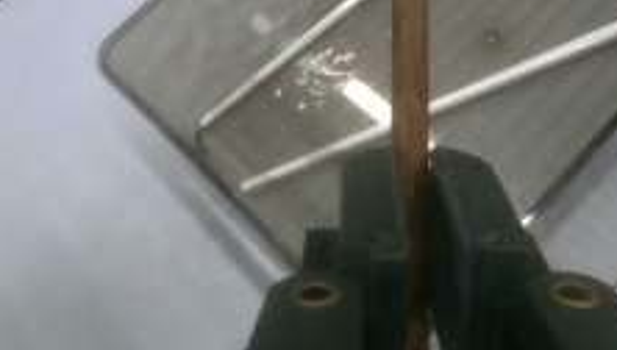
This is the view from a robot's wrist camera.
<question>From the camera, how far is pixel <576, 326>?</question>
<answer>It's about 6.0 cm away.</answer>
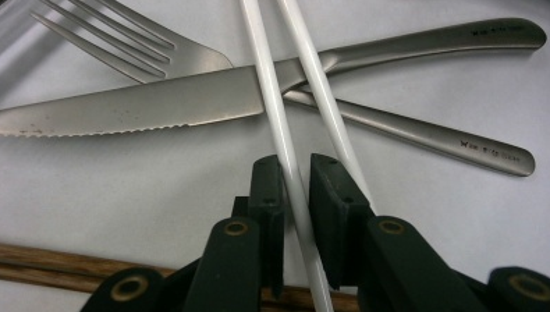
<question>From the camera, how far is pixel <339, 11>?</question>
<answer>It's about 13.2 cm away.</answer>
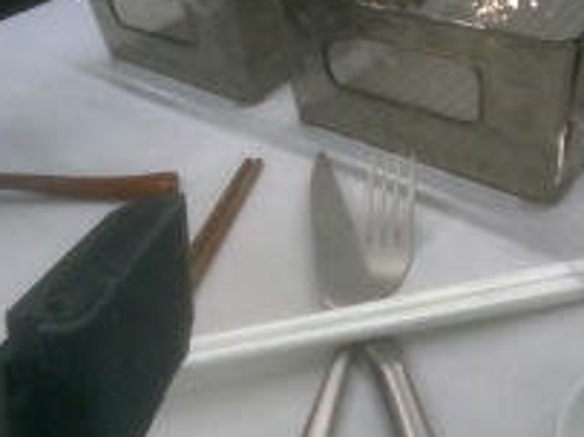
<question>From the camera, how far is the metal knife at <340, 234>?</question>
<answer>It's about 25.5 cm away.</answer>
